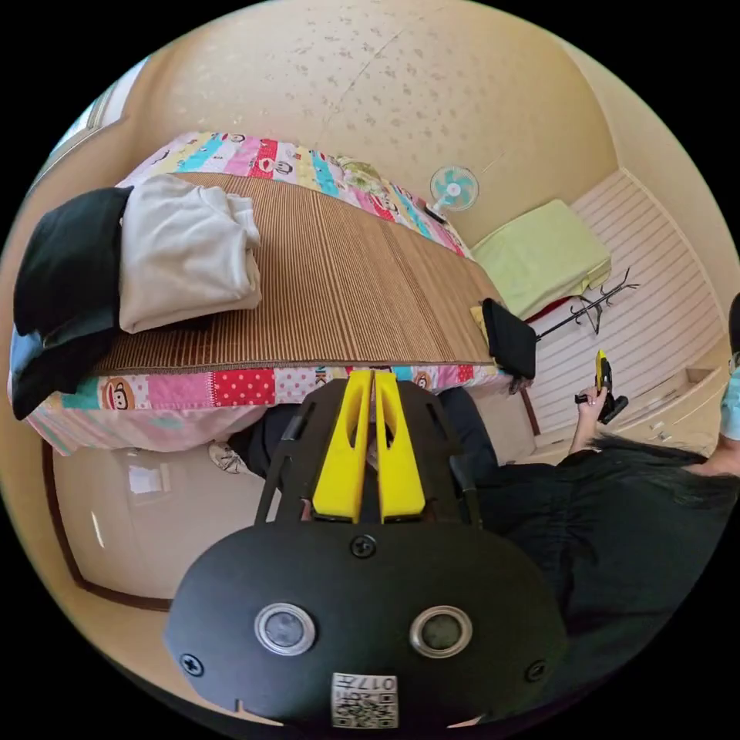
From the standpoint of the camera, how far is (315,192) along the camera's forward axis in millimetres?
752

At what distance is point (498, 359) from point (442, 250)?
0.778 metres

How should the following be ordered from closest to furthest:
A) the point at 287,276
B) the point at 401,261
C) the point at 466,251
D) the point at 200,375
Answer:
the point at 200,375
the point at 287,276
the point at 401,261
the point at 466,251

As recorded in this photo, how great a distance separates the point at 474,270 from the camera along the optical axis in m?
1.352

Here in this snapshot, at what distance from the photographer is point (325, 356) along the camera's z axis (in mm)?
459

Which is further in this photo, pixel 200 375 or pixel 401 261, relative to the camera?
pixel 401 261

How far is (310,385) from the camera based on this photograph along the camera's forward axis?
1.403 feet

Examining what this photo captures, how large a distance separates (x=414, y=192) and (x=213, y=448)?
7.835 feet

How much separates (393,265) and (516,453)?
2.600 m

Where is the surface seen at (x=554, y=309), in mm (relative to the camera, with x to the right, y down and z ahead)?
(2278, -849, 2075)

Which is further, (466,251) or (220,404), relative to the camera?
(466,251)

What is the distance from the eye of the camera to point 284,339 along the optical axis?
42.2 centimetres

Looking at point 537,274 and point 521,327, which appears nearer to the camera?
point 521,327

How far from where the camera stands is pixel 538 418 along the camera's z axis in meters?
2.543

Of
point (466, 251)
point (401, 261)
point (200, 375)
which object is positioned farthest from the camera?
point (466, 251)

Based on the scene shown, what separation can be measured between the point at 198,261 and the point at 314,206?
68.1cm

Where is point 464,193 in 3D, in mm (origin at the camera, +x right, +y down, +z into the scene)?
(736, -1479, 1274)

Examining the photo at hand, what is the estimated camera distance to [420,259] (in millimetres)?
956

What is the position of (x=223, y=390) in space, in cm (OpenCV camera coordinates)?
(-26.4, 2.3, 33.3)

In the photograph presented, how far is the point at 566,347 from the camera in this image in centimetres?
207.8

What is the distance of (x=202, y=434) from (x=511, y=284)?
9.337 ft

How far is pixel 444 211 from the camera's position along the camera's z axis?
5.027ft

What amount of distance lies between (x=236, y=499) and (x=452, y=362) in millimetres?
1014
